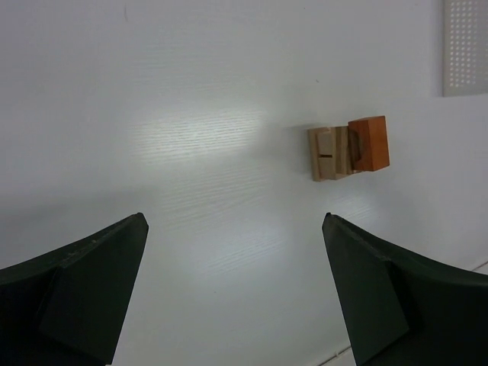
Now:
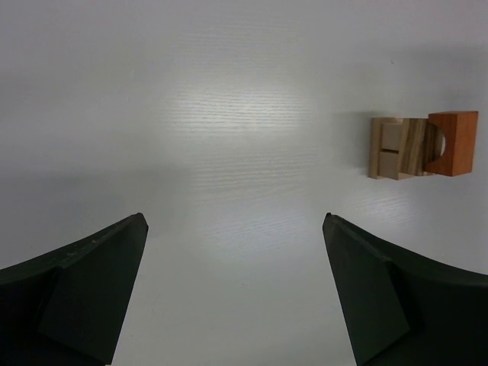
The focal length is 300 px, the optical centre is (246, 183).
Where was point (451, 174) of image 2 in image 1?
[372, 169]
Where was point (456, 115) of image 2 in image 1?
[367, 120]
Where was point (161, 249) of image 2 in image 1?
hidden
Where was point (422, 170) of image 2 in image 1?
[352, 169]
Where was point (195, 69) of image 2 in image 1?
[145, 108]
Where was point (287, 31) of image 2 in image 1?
[221, 67]
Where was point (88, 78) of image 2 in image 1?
[51, 128]
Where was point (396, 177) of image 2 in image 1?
[334, 177]
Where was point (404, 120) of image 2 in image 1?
[331, 128]
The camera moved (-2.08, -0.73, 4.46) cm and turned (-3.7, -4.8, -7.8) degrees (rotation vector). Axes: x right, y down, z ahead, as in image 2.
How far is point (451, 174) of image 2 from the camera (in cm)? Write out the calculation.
In image 1: (372, 169)
Lens distortion: small
With the camera's turn undone = (372, 169) rotated by (3.7, 4.8, 7.8) degrees = (405, 168)
Parallax in x = 405 - 451 = -46 px
Pixels from centre = 405 - 246 = 159 px
Depth = (focal length · move right - pixels from centre · move ahead) / parallax = (300 · (-2.08) - 159 · 4.46) / (-46) = (-624 - 709.14) / (-46) = -1333.14 / (-46) = 29.0 cm
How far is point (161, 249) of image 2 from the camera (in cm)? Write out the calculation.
In image 1: hidden, so can't triangulate
Depth by eye ≈ 29.8 cm
